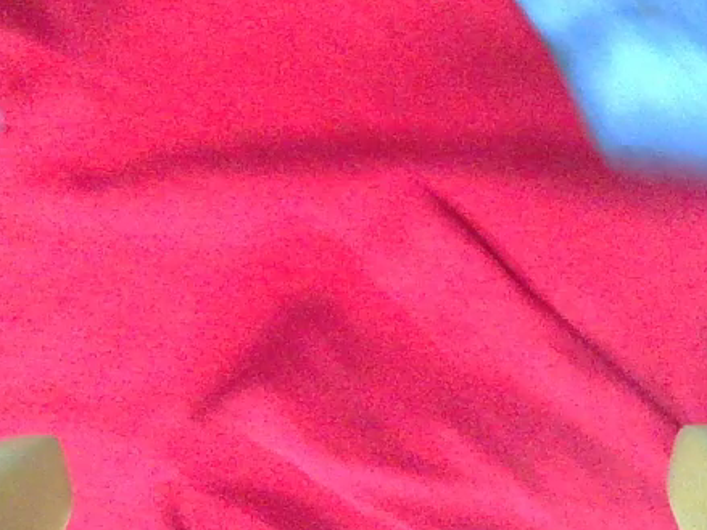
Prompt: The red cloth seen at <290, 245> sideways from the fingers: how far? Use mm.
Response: 26mm left.

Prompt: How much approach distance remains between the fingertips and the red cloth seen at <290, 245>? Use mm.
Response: Approximately 129mm.

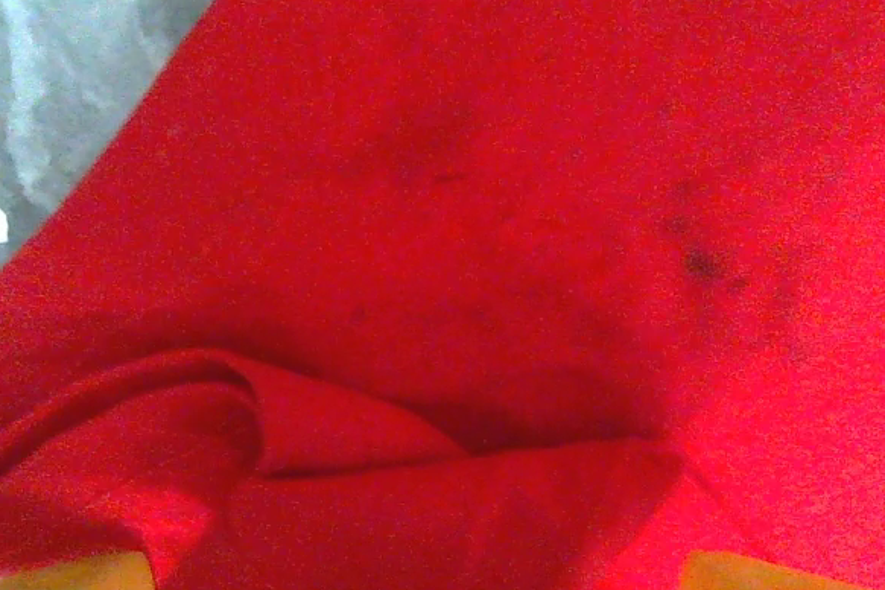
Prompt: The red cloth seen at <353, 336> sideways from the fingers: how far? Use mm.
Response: 8mm left.

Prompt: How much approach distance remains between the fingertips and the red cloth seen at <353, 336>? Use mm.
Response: Approximately 5mm.

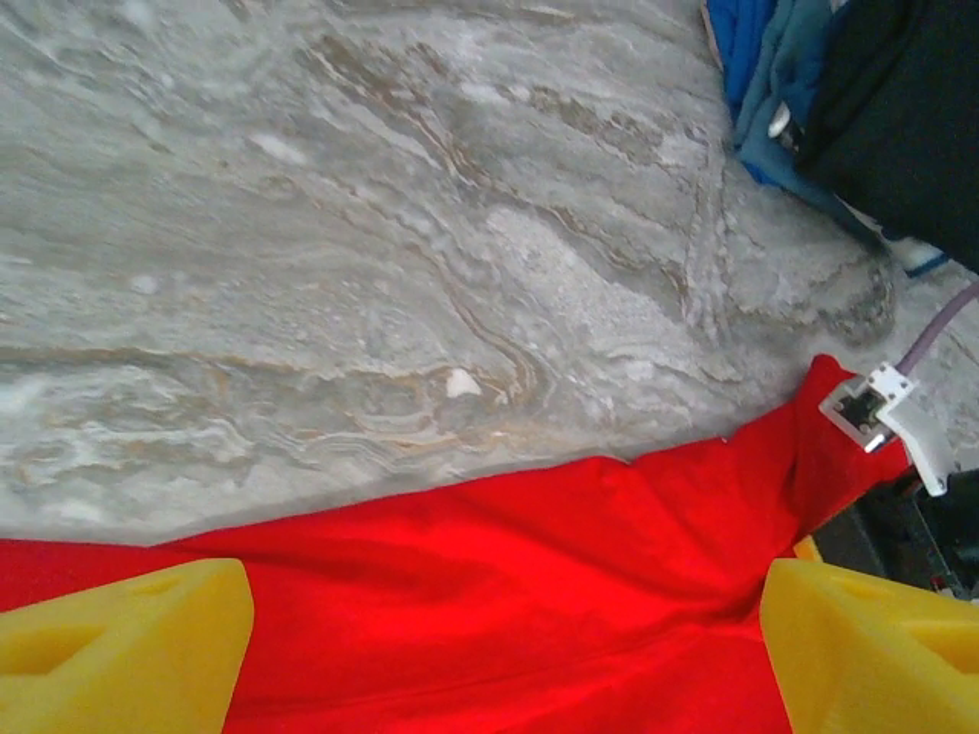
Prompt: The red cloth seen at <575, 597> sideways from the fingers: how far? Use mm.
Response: 41mm right.

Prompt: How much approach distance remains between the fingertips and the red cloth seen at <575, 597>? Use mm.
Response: Approximately 180mm.

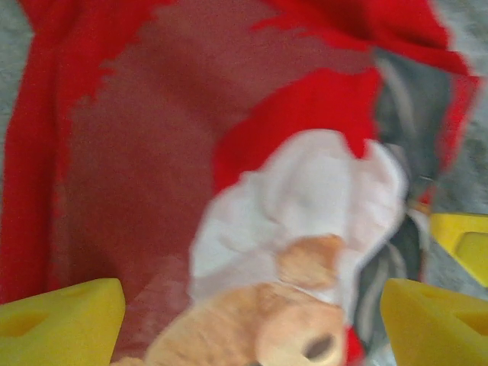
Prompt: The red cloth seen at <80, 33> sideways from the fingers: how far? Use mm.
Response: 49mm left.

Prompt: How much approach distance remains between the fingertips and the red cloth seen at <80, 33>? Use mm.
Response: Approximately 24mm.

